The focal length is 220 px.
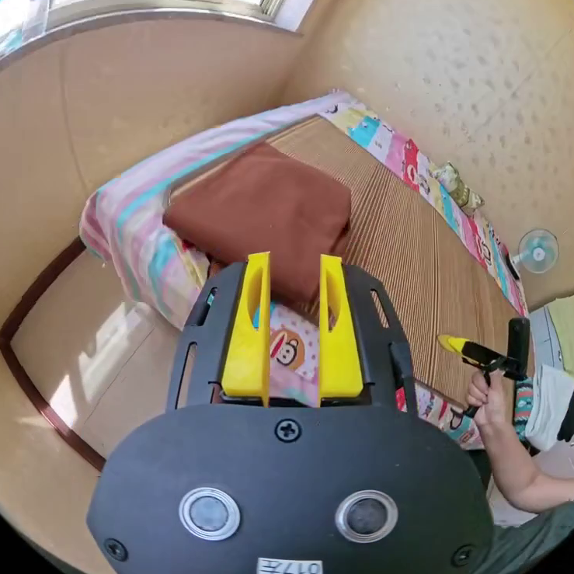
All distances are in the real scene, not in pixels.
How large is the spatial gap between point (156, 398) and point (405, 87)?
105.37 inches

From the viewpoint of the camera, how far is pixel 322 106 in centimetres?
100.6

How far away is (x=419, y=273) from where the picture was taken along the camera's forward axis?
2.347 feet

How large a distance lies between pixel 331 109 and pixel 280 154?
86.5 cm

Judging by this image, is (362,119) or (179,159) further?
(362,119)

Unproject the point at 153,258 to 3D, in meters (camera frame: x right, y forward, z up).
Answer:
(-0.267, 0.390, 0.051)

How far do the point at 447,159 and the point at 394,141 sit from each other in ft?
2.080

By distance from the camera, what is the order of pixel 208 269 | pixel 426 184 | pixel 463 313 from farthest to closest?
pixel 426 184 > pixel 463 313 > pixel 208 269

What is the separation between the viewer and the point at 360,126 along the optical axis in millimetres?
1116

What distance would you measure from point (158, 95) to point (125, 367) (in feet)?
4.481

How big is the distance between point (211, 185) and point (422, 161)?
169.4 centimetres

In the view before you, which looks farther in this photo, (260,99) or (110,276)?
(260,99)

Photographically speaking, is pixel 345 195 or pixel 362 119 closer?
pixel 345 195

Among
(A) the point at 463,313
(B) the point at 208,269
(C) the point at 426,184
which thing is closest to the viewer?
(B) the point at 208,269

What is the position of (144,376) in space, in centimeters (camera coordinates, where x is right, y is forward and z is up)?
(-69.8, 90.9, -45.2)

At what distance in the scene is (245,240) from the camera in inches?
16.23

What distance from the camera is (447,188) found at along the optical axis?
1309 mm

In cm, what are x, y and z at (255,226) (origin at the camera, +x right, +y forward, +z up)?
(-6.4, 43.4, 12.3)

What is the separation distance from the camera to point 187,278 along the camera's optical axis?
1.306 feet

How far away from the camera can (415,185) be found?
1.067 meters

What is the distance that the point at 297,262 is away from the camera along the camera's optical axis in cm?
43.6

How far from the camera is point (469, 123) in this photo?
1.059 meters

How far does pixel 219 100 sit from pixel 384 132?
1220mm
